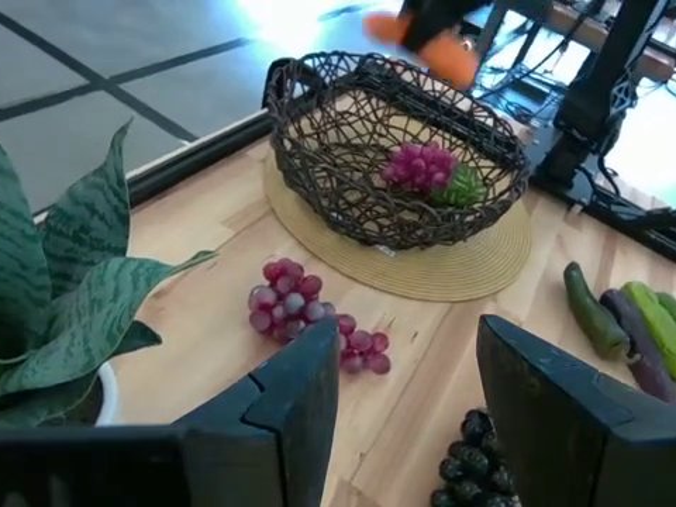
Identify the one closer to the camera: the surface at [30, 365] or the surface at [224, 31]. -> Of the surface at [30, 365] and the surface at [224, 31], the one in front from the camera's view is the surface at [30, 365].
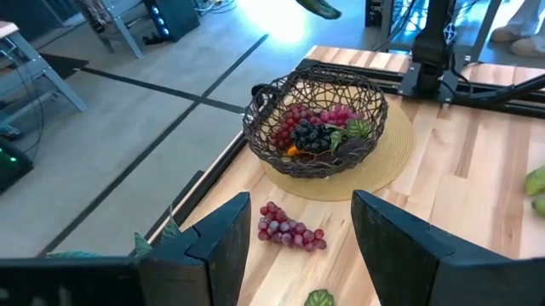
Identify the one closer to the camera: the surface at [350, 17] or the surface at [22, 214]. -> Of the surface at [350, 17] and the surface at [22, 214], the one in front from the camera's view is the surface at [22, 214].
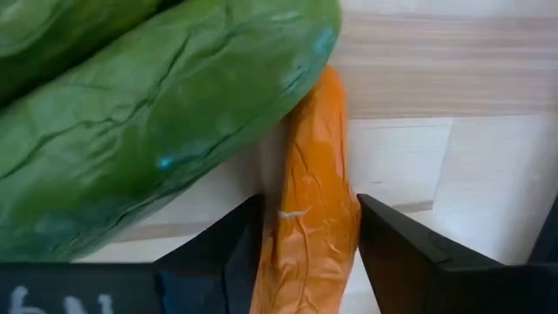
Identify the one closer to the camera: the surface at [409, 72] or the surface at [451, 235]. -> Of the surface at [409, 72] and the surface at [451, 235], the one in front from the camera's view is the surface at [409, 72].
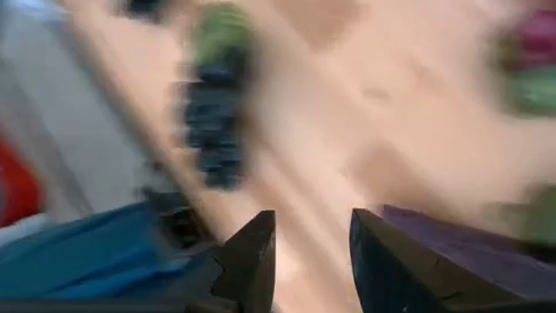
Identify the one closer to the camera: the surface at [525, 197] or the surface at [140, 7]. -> Of the surface at [525, 197] and the surface at [140, 7], the one in front from the camera's view is the surface at [525, 197].
